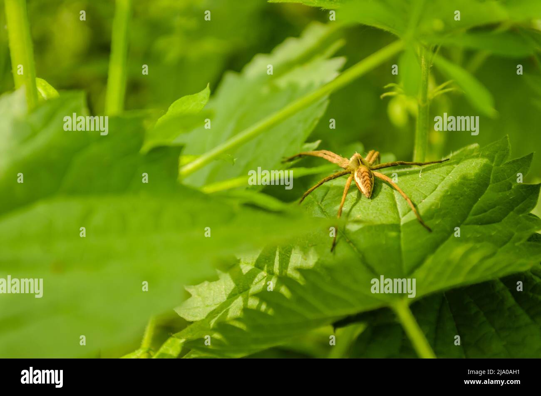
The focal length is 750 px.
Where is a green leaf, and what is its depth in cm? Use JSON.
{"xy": [264, 101], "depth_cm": 24.3}
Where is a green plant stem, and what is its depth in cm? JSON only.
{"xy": [295, 107], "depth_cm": 18.3}
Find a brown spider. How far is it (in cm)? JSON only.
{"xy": [360, 175], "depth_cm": 18.2}
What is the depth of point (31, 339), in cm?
13.3
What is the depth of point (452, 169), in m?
0.182
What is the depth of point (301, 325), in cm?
16.5
